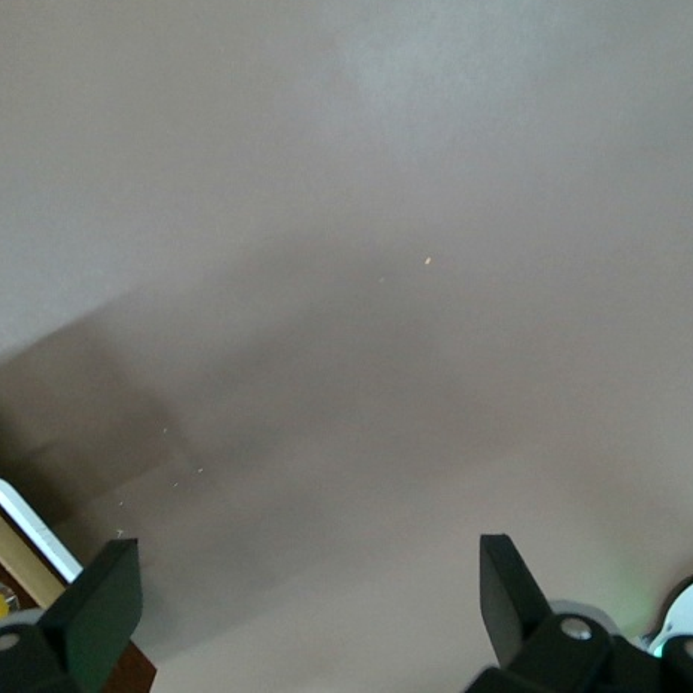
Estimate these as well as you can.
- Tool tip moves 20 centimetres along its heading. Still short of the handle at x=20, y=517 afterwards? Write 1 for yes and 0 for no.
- 1
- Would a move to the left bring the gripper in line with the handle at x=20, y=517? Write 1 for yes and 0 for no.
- 1
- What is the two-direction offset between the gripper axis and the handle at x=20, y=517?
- left: 24.2 centimetres / down: 11.2 centimetres
